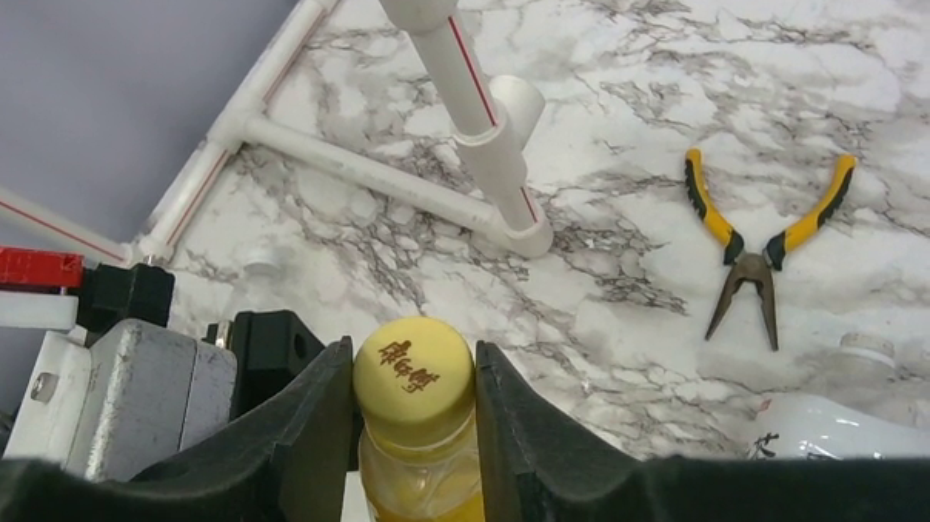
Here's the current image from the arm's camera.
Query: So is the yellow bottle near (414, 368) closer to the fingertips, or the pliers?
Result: the yellow bottle
